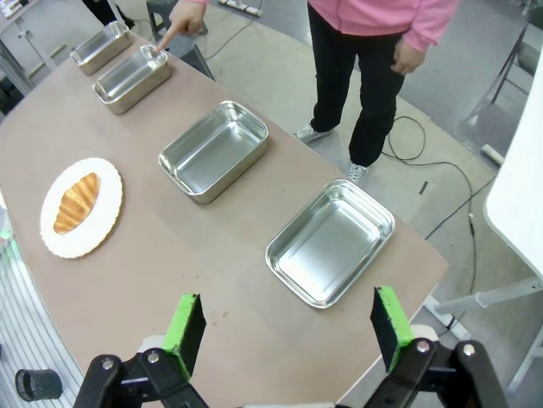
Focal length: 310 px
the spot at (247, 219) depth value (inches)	20.8
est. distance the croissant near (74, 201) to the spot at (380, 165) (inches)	56.3
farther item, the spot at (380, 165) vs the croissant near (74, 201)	spot at (380, 165)
